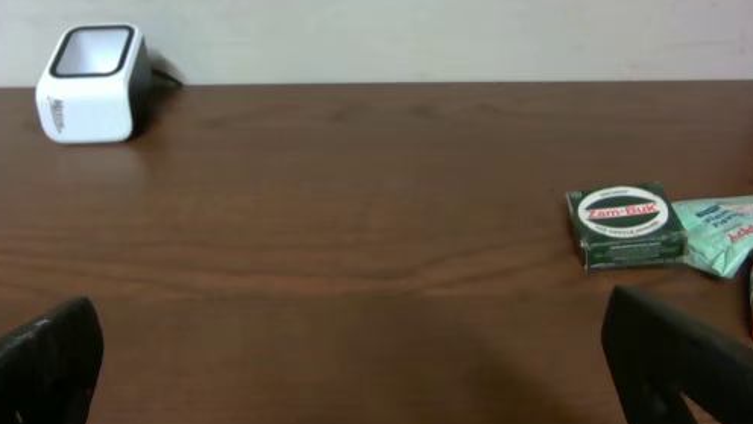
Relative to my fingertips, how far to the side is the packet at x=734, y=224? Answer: right: 270 millimeters
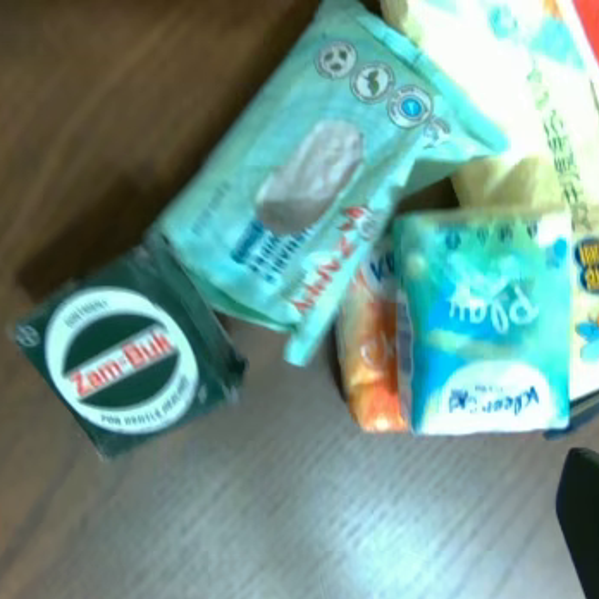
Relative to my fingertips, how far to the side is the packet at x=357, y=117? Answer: right: 35 millimeters
